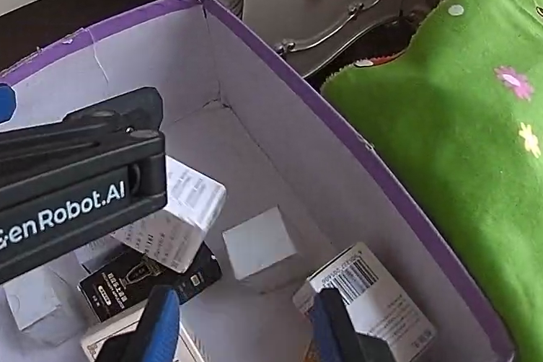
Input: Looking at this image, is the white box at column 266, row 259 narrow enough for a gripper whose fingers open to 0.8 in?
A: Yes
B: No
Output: B: No
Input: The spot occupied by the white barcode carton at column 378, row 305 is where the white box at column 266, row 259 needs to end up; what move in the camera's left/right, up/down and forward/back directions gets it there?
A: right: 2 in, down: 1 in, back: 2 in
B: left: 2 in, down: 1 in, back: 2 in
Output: A: right: 2 in, down: 1 in, back: 2 in
